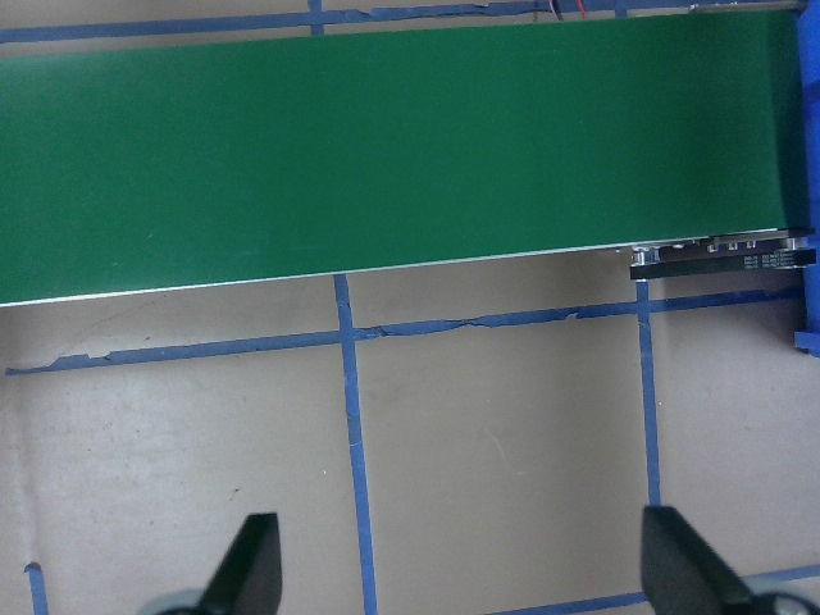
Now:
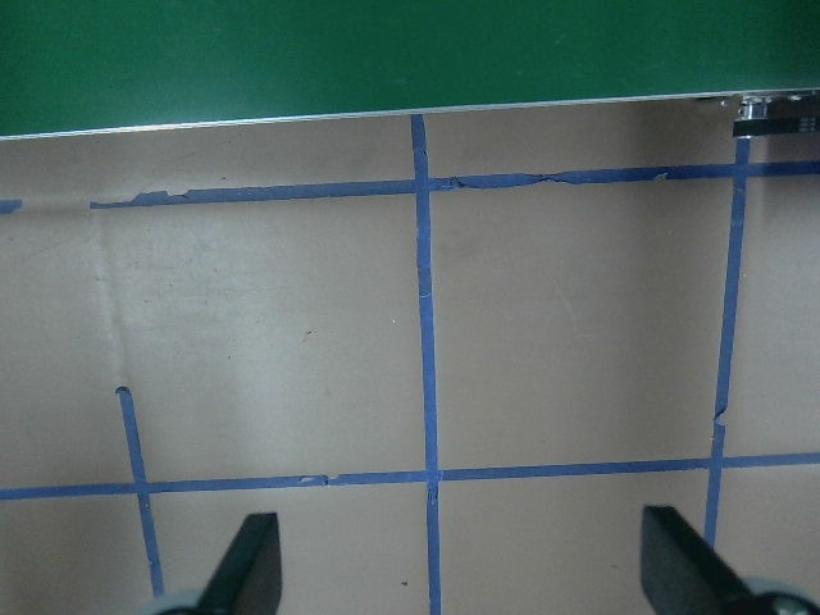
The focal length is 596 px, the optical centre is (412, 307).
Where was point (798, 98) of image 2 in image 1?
[681, 246]
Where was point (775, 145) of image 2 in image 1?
[670, 284]
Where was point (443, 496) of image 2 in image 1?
out of view
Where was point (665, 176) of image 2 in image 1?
[575, 315]
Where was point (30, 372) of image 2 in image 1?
out of view
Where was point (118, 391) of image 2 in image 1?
[28, 568]
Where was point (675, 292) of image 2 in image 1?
[598, 424]
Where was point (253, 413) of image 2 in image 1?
[177, 582]
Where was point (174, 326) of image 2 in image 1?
[92, 492]
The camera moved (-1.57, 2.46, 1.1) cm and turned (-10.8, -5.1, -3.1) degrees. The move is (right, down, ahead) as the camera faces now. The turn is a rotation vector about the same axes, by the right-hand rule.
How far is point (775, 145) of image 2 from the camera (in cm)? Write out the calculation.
Match in image 1: (670, 284)
Lens distortion: small
Corrected for the turn = (670, 284) rotated by (10.8, 5.1, 3.1) degrees = (747, 182)
Parallax in y = 182 − 145 = 37 px
Pixels from centre = 182 − 307 = -125 px
Depth = (focal length × move down − pixels from centre × move ahead) / parallax = (596 × 2.46 − (-125) × 1.1) / 37 = (1466.16 − (-137.5)) / 37 = 1603.66 / 37 = 43.3 cm
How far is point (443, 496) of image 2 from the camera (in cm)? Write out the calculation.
Match in image 1: out of view, so can't triangulate
Depth ≈ 50.5 cm
